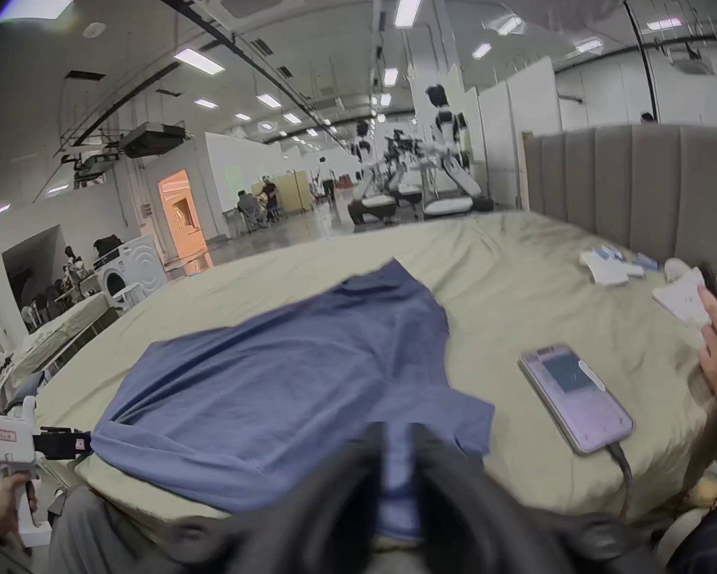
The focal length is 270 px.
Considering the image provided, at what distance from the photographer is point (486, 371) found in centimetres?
29.3

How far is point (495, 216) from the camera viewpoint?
1.069m

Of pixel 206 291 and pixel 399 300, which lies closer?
pixel 399 300

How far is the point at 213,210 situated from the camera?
677.7 centimetres

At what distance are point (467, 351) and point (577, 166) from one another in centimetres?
84.3

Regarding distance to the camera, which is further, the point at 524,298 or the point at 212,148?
the point at 212,148

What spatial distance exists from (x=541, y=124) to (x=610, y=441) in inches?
124.56

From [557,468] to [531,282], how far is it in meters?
0.387

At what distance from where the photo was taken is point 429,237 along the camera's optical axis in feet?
3.023

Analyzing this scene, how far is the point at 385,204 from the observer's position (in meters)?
3.941

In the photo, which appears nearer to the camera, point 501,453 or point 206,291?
point 501,453

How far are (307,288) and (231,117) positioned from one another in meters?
9.297

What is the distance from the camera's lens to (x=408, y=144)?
2.307 meters

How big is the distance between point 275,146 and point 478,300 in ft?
29.594

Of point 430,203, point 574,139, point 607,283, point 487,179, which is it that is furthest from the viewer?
point 487,179

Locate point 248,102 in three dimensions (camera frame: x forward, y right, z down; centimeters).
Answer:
(693.5, -354.2, -568.5)

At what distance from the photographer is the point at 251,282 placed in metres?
0.866

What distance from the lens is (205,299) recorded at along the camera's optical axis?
0.834 meters

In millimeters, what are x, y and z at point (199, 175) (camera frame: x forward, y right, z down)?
(6372, -4374, -3066)

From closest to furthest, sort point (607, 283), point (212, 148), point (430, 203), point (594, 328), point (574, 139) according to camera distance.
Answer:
point (594, 328), point (607, 283), point (574, 139), point (430, 203), point (212, 148)

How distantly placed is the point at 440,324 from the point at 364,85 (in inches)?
362.38

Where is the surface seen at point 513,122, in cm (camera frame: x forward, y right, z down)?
(266.6, 182.5, -210.3)

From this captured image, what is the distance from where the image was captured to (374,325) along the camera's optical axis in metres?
0.405
